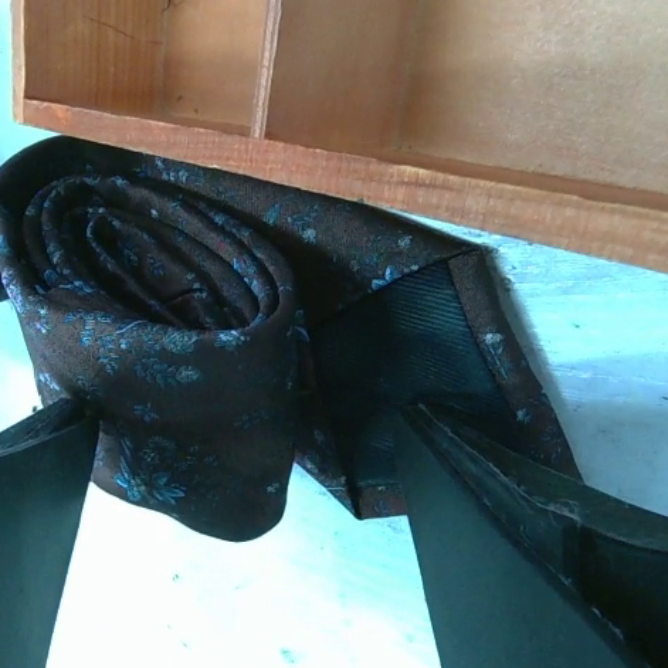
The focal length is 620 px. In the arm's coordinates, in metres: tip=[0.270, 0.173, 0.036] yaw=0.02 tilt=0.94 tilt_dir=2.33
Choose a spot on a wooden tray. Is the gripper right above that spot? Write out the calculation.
Wooden tray: pixel (628, 131)
Spot straight below the gripper: (242, 412)
Offset right in the picture ≈ 0.069 m
Offset up in the picture ≈ 0.064 m
Picture right, in the arm's axes = (cos(yaw), sin(yaw)) = (cos(0.02), sin(0.02)) = (1.000, 0.020)
Picture up, in the arm's axes = (-sin(yaw), cos(yaw)) = (-0.020, 1.000)
Move = offset right · picture right + offset up · picture up = 0.069 · (1.000, 0.020) + 0.064 · (-0.020, 1.000) = (0.068, 0.065) m
Target = tip + move = (0.270, 0.173) + (0.068, 0.065) = (0.338, 0.238) m
Length of the move = √(0.068² + 0.065²) = 0.094 m
Lined up (within 0.02 m)? 0.094 ≥ 0.02, so no
